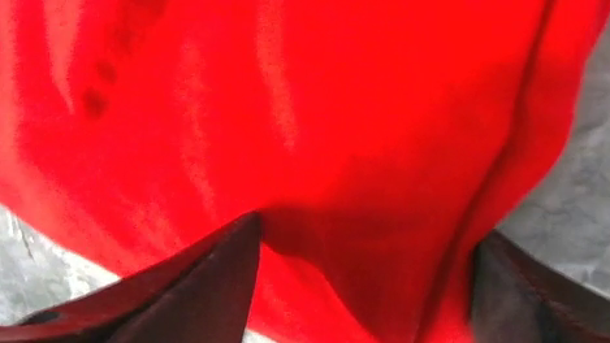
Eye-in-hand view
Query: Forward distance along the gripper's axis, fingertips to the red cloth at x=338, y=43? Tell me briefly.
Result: Around 0.7 cm to go.
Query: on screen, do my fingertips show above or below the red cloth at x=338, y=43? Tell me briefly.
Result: In the camera image, the fingertips are below the red cloth at x=338, y=43.
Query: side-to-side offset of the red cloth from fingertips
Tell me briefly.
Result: 0.3 cm left, more or less.
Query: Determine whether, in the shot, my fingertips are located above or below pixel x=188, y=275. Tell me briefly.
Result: In the shot, the fingertips are above pixel x=188, y=275.
